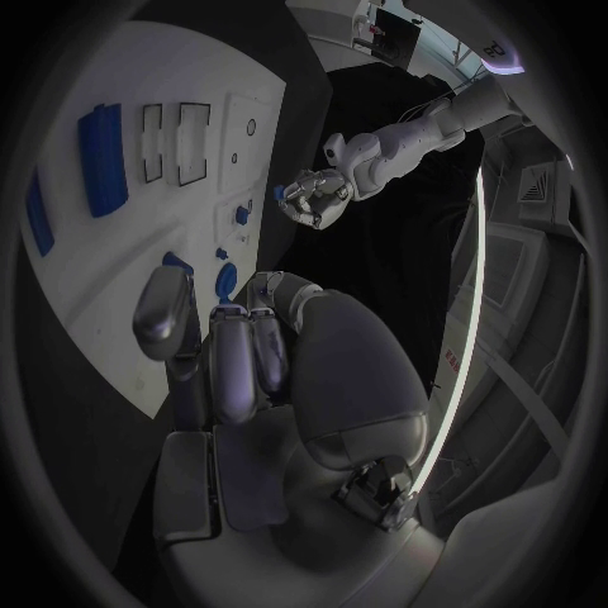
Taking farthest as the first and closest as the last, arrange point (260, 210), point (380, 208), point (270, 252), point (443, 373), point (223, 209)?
point (443, 373), point (380, 208), point (270, 252), point (260, 210), point (223, 209)

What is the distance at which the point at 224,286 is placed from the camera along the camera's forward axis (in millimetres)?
325

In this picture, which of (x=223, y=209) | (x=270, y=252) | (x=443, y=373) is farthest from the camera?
(x=443, y=373)

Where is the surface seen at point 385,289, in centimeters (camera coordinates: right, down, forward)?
(42.7, -5.6, 78.3)

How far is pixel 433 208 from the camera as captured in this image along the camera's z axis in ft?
2.639

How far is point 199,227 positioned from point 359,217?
2.515 ft

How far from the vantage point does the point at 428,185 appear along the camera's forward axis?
79.5cm

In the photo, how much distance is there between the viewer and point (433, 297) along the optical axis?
32.58 inches

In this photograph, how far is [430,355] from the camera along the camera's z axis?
33.18 inches

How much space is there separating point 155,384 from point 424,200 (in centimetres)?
130.7

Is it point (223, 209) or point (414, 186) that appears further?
point (414, 186)

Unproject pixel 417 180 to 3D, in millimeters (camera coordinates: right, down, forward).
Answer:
(715, -598, 786)

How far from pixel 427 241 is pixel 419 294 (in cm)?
26.4

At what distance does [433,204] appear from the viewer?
0.803 metres

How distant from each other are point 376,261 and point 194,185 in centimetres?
79.3

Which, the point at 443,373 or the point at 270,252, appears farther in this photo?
the point at 443,373

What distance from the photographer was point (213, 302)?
1.075 feet

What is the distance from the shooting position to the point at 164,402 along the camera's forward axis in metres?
0.250

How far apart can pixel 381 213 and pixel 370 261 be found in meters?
0.225

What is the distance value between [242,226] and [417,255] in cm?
90.5

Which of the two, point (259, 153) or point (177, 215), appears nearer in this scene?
point (177, 215)

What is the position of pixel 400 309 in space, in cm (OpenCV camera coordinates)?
(52.7, 2.6, 79.6)

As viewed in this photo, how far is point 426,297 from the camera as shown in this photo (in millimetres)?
817
